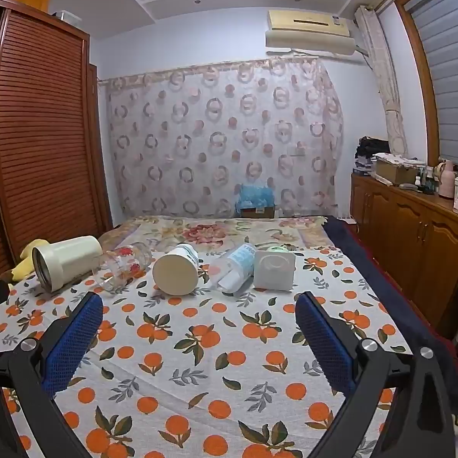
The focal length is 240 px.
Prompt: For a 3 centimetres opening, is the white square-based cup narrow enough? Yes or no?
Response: no

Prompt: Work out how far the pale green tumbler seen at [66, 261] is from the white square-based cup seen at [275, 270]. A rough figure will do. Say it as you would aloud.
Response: thirty-six centimetres

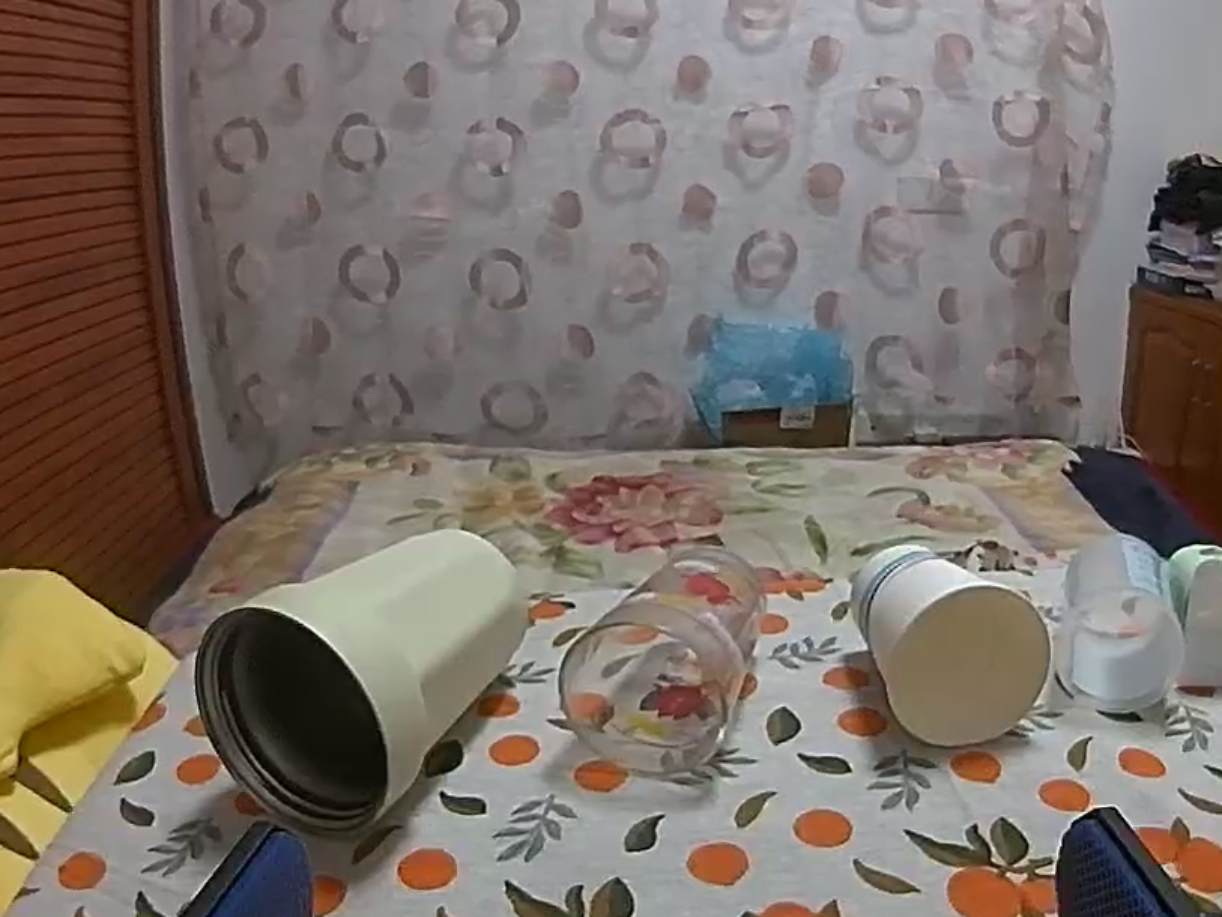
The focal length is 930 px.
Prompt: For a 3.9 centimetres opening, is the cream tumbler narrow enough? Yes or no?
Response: no

